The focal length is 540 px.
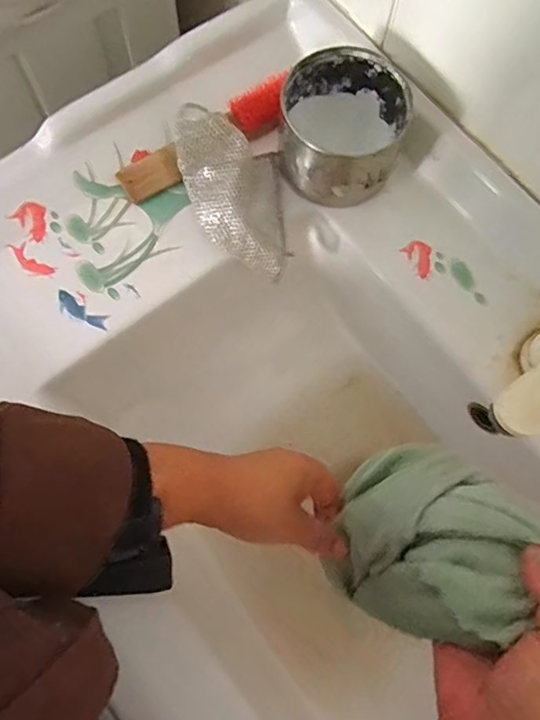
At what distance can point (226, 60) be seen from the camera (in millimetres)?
495

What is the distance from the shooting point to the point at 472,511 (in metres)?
0.306

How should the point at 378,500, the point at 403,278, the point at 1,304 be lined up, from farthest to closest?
the point at 403,278 → the point at 1,304 → the point at 378,500

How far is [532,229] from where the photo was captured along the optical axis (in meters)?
0.438

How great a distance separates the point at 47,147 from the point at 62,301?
0.438 ft

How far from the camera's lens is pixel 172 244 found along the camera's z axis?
0.459m

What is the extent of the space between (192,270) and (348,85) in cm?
20.9

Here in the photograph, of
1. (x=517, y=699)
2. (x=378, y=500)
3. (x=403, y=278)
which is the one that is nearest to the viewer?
(x=517, y=699)

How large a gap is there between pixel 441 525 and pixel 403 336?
0.247 m

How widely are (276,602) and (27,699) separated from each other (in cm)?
34.3

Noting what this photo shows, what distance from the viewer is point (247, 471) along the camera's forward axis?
355mm

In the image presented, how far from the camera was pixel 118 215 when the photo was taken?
468 millimetres

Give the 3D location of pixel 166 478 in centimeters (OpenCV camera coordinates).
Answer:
(-6.1, 7.0, 32.1)

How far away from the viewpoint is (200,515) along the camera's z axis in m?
0.338

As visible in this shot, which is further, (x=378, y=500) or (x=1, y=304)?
(x=1, y=304)

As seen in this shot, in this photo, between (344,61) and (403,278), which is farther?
(403,278)

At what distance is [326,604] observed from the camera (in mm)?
498

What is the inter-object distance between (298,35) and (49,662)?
51.9 centimetres

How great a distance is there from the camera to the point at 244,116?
0.479 meters

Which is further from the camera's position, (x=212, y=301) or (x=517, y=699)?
(x=212, y=301)

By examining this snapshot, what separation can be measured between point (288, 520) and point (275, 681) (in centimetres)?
21.3

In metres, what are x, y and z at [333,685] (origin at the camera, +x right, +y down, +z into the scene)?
(0.054, 0.280, 0.465)

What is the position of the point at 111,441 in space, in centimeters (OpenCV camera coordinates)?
(-9.1, 4.7, 31.2)
